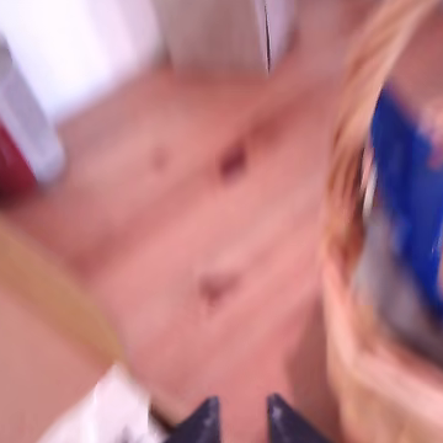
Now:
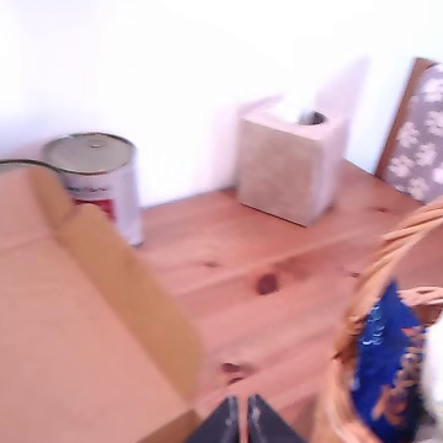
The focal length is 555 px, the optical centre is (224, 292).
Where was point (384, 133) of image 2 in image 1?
out of view
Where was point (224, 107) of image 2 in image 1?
out of view
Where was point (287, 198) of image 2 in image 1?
[231, 46]
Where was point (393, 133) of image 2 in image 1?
out of view
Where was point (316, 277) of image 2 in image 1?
[293, 136]
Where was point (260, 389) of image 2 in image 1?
[252, 306]
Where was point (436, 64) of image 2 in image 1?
out of view
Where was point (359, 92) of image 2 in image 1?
out of view
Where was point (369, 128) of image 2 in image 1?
out of view
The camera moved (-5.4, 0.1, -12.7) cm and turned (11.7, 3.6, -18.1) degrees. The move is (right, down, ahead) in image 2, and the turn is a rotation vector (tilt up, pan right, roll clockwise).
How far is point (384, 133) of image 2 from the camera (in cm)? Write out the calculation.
In image 1: out of view, so can't triangulate
Depth ≈ 88.0 cm
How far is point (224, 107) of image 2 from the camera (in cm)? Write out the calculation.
In image 1: out of view, so can't triangulate
Depth ≈ 73.8 cm
